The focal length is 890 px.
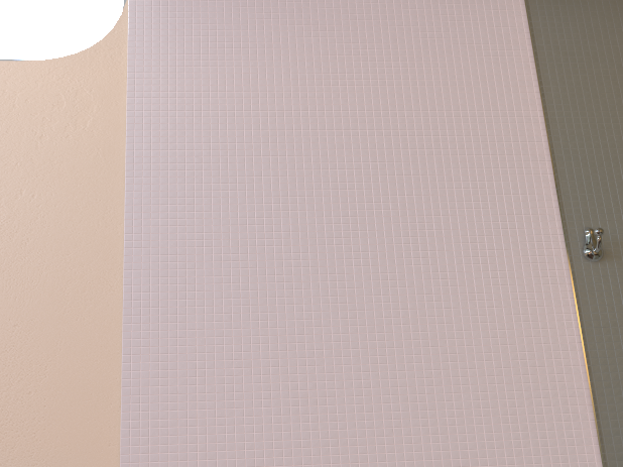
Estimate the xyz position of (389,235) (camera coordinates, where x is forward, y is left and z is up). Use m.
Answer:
(2.16, -0.19, 0.00)

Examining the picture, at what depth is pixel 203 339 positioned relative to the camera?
2.03 meters

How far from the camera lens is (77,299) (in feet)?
6.66

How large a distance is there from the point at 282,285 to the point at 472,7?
956 mm

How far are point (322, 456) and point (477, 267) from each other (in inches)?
23.0

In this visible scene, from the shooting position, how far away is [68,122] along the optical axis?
85.8 inches

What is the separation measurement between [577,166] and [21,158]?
4.35 ft

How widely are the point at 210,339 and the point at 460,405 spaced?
589 mm

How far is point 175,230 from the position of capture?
2.11 meters

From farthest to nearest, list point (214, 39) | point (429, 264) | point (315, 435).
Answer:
point (214, 39)
point (429, 264)
point (315, 435)

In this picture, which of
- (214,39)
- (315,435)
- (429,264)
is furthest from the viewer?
(214,39)

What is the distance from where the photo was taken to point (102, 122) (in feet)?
7.18

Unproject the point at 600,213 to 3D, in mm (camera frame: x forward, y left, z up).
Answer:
(2006, -644, 45)

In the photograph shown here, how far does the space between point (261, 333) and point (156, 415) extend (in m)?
0.30

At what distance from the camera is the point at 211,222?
83.7 inches

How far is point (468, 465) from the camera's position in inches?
79.1

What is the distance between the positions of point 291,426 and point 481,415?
434mm

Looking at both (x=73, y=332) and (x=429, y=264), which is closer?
(x=73, y=332)

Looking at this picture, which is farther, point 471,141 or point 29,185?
point 471,141

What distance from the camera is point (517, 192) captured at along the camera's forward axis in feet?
7.36

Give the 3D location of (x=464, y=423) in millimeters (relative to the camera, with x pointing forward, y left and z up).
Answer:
(2038, -346, -429)

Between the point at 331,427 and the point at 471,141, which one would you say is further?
the point at 471,141

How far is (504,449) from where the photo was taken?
203 centimetres
